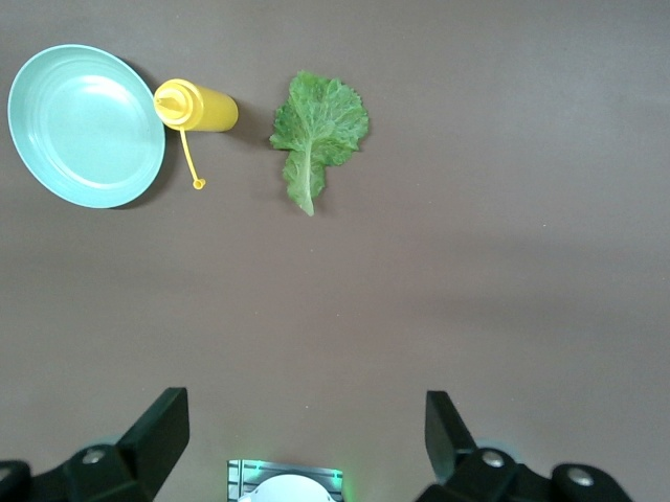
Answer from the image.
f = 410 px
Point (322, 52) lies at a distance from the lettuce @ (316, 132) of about 9.8 cm.
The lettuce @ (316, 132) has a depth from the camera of 50.7 cm.
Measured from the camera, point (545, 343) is 60.9 cm away.
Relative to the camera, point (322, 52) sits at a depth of 50.1 cm.
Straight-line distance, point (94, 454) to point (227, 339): 53.2 cm.
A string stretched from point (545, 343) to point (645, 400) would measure 19.6 cm.
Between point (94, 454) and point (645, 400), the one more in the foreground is point (94, 454).
